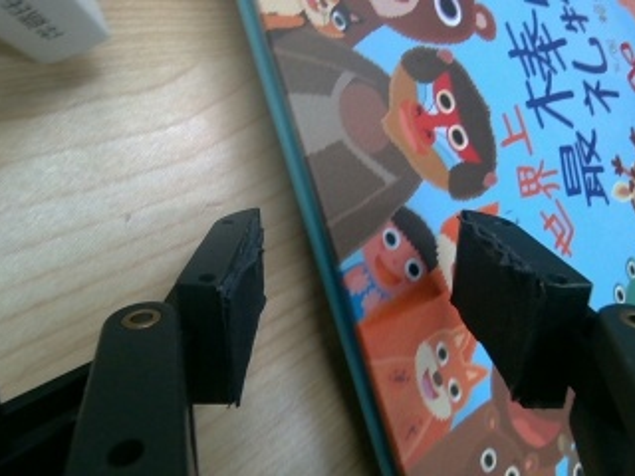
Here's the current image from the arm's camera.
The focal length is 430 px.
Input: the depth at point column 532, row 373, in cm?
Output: 7.4 centimeters
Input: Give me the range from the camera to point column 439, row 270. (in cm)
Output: 10.6 centimeters
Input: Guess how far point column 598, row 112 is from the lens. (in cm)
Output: 16.8 centimeters
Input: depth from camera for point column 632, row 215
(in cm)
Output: 16.9 centimeters
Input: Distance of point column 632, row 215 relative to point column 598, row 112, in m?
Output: 0.043 meters
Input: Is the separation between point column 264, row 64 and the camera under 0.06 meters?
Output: No
